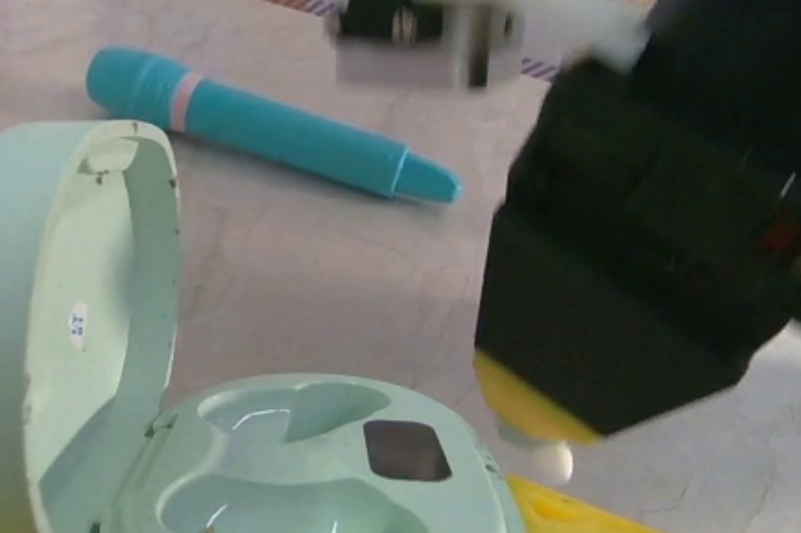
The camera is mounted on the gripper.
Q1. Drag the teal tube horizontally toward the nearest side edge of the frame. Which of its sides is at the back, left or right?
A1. right

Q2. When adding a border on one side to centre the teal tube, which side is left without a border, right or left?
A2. right

